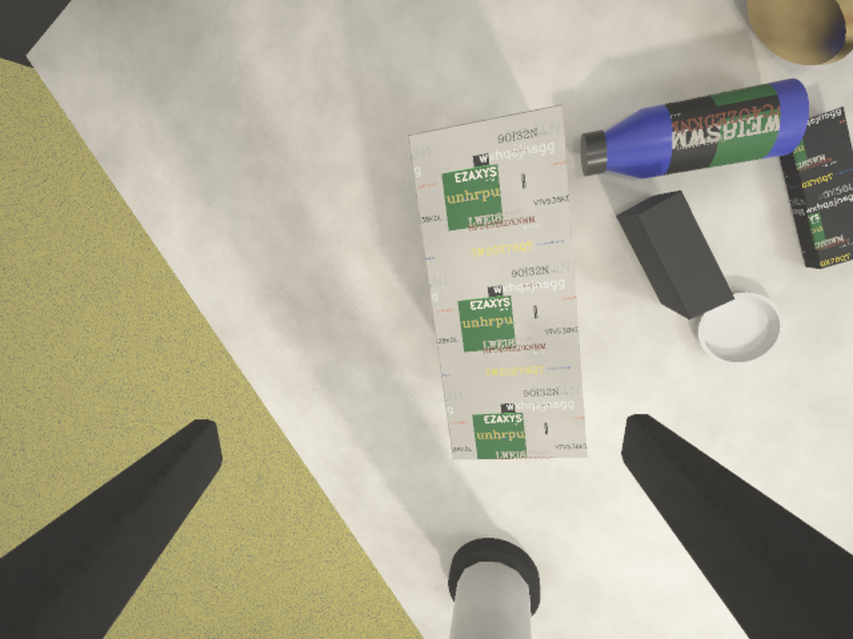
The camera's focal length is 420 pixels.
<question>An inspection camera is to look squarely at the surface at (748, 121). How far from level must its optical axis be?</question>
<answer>88 degrees</answer>
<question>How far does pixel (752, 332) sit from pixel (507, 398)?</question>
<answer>22.3 cm</answer>
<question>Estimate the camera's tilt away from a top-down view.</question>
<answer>17 degrees</answer>
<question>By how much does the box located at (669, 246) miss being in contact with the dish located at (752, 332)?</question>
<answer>1.4 cm</answer>
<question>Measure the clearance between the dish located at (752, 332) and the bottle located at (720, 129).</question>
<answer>9.4 cm</answer>
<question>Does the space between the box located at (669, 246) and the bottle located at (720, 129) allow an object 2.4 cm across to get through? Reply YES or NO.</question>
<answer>NO</answer>
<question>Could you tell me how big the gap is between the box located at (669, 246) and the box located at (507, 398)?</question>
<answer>4.8 cm</answer>
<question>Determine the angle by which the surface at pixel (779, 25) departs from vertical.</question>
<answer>0 degrees</answer>
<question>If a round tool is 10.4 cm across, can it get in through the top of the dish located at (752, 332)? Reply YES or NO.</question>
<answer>NO</answer>
